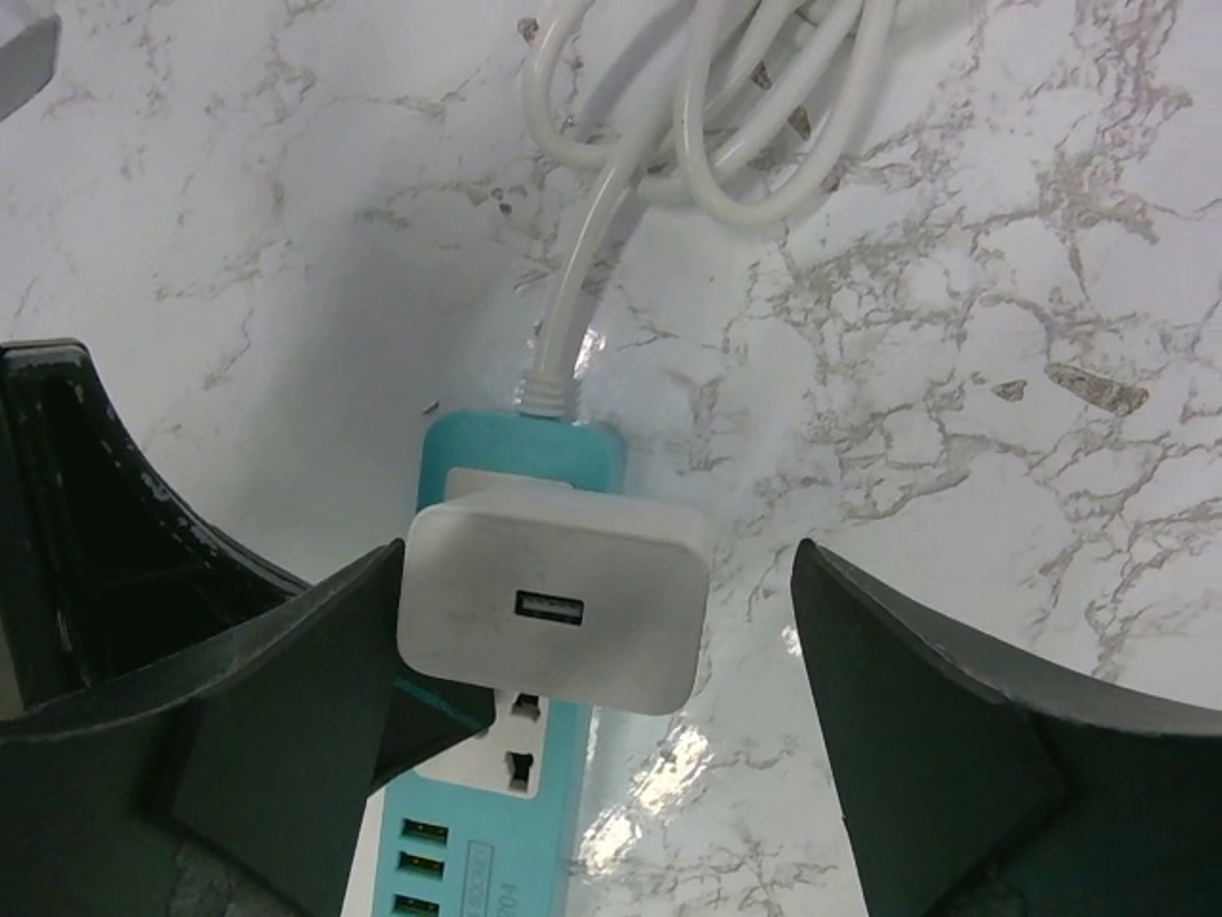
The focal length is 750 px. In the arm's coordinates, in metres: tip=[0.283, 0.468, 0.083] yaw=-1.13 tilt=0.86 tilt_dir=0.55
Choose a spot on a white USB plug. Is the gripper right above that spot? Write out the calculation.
White USB plug: at (548, 591)
Going straight down, the gripper lands at: (597, 564)
Gap right in the image ≈ -0.005 m
Gap up in the image ≈ -0.002 m
Image right, in the arm's axes = (cos(yaw), sin(yaw)) = (cos(-1.13), sin(-1.13)) = (0.427, -0.904)
Image up, in the arm's axes = (-sin(yaw), cos(yaw)) = (0.904, 0.427)
Move = gap right × image right + gap up × image up = -0.005 × (0.427, -0.904) + (-0.002) × (0.904, 0.427) = (-0.004, 0.004) m
Goal = tip + move = (0.283, 0.468) + (-0.004, 0.004) = (0.279, 0.472) m
Distance to move = √((-0.004)² + 0.004²) = 0.006 m
Lined up (within 0.02 m)? 0.006 < 0.02, so yes
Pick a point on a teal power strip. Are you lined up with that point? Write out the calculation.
Teal power strip: at (464, 851)
Going straight down, the gripper lands at: (597, 564)
Gap right in the image ≈ -0.041 m
Gap up in the image ≈ -0.082 m
Image right, in the arm's axes = (cos(yaw), sin(yaw)) = (cos(-1.13), sin(-1.13)) = (0.427, -0.904)
Image up, in the arm's axes = (-sin(yaw), cos(yaw)) = (0.904, 0.427)
Move = gap right × image right + gap up × image up = -0.041 × (0.427, -0.904) + (-0.082) × (0.904, 0.427) = (-0.092, 0.002) m
Goal = tip + move = (0.283, 0.468) + (-0.092, 0.002) = (0.191, 0.470) m
Distance to move = √((-0.092)² + 0.002²) = 0.092 m
Lined up (within 0.02 m)? 0.092 ≥ 0.02, so no
